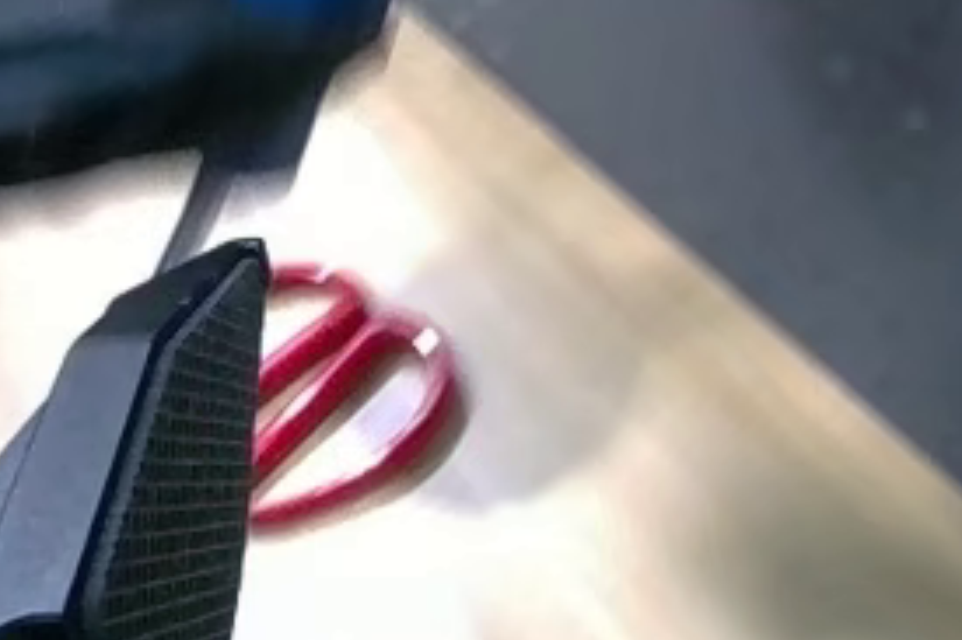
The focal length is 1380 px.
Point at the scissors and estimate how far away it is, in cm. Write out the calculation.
Position in the image: (334, 358)
Opposite edges: (354, 504), (368, 291)
Span in pixels = √((368 - 354)² + (504 - 291)²) = 213 px
True span ≈ 6.4 cm
Distance from the camera = focal length · true span / span in pixels = 1380 · 6.4 / 213 = 41.5 cm
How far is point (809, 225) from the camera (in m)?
0.35
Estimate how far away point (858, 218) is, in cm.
32.8
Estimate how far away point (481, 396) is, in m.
0.39
